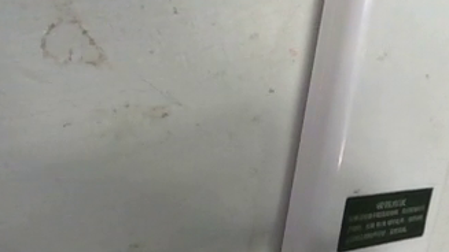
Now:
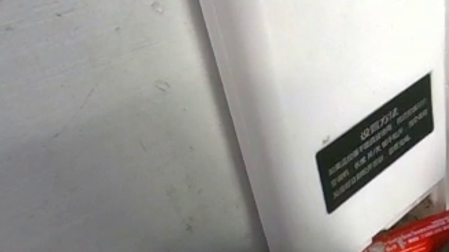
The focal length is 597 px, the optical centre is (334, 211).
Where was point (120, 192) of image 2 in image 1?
[217, 240]
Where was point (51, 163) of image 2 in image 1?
[179, 217]
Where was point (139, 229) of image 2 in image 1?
out of view
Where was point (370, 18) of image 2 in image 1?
[395, 133]
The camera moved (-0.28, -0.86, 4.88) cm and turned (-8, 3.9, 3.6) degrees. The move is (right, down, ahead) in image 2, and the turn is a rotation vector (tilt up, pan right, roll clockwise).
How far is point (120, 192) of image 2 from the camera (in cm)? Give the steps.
In image 1: (217, 240)
Lens distortion: small
Without the rotation = (217, 240) rotated by (8, -3.9, -3.6) degrees = (173, 165)
Shift in x = 173 - 120 = 53 px
Pixels from centre = 173 - 334 = -161 px
Depth = (focal length × move right - pixels from centre × move ahead) / shift = (597 × (-0.28) - (-161) × 4.88) / 53 = (-167.16 - (-785.68)) / 53 = 618.52 / 53 = 11.7 cm
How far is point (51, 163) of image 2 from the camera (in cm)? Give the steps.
In image 1: (179, 217)
Lens distortion: small
Without the rotation = (179, 217) rotated by (8, -3.9, -3.6) degrees = (131, 144)
Shift in x = 131 - 51 = 80 px
Pixels from centre = 131 - 334 = -203 px
Depth = (focal length × move right - pixels from centre × move ahead) / shift = (597 × (-0.28) - (-203) × 4.88) / 80 = (-167.16 - (-990.64)) / 80 = 823.48 / 80 = 10.3 cm
